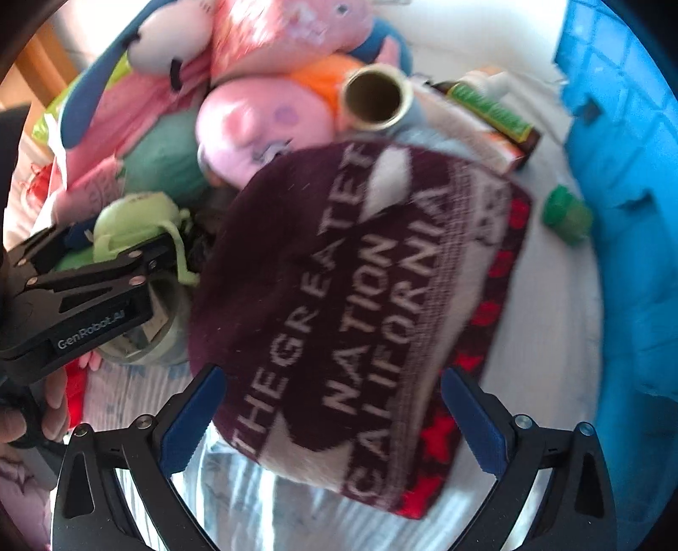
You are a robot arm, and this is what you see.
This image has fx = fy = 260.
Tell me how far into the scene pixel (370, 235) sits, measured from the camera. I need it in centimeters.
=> I'd say 12.4 cm.
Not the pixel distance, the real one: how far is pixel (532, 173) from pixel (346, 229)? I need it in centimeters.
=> I'd say 21.7 cm.
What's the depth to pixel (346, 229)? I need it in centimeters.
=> It's roughly 12.3 cm from the lens.
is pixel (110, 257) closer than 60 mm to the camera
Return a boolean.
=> False
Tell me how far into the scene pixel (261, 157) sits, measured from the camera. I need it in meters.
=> Somewhere near 0.127 m.
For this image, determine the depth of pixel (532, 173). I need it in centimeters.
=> Approximately 18.4 cm.
